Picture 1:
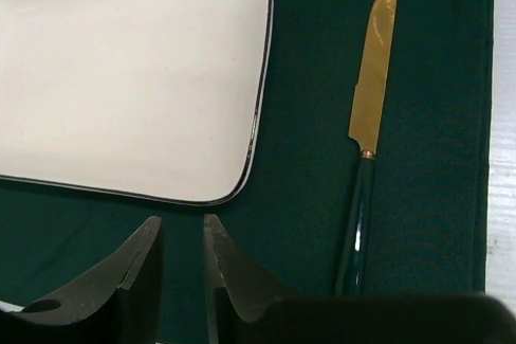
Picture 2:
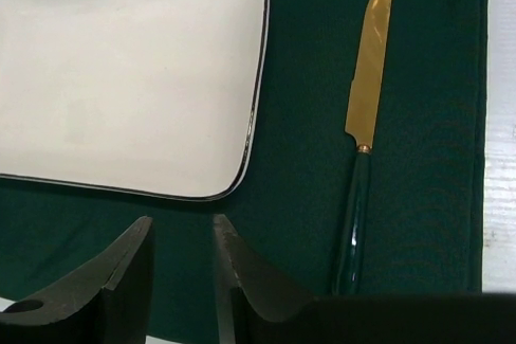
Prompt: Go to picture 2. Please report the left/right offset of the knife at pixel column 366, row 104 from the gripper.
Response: Right: 0.102 metres

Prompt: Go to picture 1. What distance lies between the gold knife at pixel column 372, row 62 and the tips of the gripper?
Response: 0.162 metres

